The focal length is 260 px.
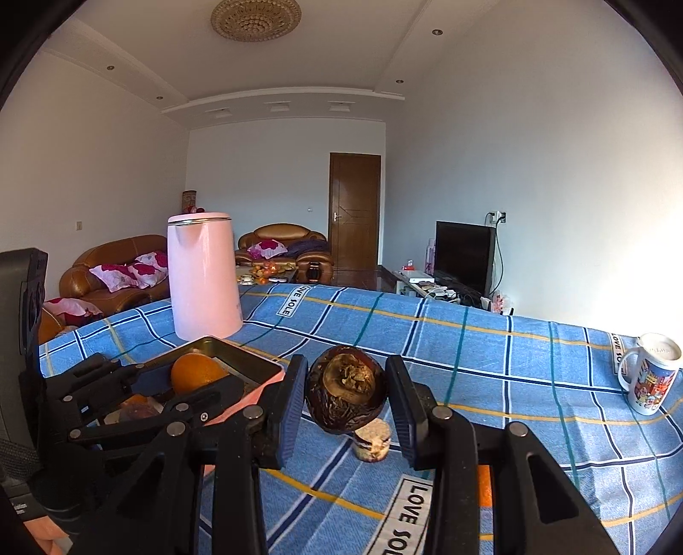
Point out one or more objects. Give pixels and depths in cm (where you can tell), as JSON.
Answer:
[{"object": "tin", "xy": [239, 354], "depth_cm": 30.2}, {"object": "blue checked cloth", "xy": [512, 376], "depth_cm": 29.8}, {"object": "printed mug", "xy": [651, 374]}, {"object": "dark brown shrivelled fruit", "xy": [347, 395], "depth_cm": 9.8}, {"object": "orange", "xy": [197, 372], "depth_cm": 13.3}]

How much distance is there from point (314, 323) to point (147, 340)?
316mm

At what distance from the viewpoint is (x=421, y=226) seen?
284.6 cm

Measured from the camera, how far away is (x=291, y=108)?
3.322m

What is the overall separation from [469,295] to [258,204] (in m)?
3.617

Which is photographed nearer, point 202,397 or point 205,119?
point 202,397

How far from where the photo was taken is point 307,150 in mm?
3884

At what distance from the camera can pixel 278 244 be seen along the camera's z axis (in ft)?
11.617

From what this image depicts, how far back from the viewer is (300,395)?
0.320ft

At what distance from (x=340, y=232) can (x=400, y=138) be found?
73.57 inches

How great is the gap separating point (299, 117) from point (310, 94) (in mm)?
832

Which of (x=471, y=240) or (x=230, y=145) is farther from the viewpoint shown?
(x=230, y=145)

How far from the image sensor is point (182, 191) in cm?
364.7

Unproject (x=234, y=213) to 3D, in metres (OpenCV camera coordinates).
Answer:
(-1.845, -1.354, 3.977)

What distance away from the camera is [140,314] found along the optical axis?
0.407m

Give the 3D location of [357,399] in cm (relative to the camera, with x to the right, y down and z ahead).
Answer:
(0.5, 4.2, 9.8)

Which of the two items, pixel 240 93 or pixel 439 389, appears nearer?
pixel 439 389

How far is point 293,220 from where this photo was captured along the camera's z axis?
13.649 feet
